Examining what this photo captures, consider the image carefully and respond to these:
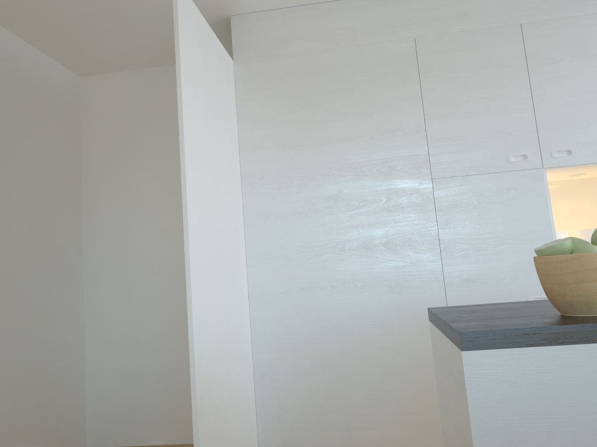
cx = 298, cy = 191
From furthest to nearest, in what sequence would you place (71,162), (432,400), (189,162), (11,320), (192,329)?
(71,162) → (11,320) → (432,400) → (189,162) → (192,329)

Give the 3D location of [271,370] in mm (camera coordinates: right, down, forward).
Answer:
(-148, 1006, 2887)

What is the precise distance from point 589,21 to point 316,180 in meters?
1.78

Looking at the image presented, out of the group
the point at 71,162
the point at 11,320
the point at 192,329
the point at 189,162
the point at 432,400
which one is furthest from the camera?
the point at 71,162

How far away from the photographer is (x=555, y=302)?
1.21m

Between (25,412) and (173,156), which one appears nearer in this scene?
(25,412)

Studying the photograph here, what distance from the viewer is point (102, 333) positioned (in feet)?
12.1

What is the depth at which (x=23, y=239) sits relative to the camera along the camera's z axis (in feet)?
10.3

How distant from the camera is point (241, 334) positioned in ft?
8.95

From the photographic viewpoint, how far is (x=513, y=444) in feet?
3.42

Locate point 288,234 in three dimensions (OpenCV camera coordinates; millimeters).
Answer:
(-59, 254, 2981)

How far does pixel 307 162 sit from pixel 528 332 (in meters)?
2.06

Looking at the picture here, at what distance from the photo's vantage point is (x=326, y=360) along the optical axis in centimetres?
286

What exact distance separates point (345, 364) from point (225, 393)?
774mm

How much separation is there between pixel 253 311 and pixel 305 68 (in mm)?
1465

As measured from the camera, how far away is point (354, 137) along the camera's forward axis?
301 centimetres

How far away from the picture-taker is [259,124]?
10.2ft

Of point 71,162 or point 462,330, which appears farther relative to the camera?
point 71,162

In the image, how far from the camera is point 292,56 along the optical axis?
313 cm

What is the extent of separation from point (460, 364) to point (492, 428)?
0.44 ft

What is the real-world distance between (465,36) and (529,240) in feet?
4.00

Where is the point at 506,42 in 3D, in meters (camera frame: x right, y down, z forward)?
(1.20, -0.86, 2.97)

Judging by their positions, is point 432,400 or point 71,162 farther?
point 71,162
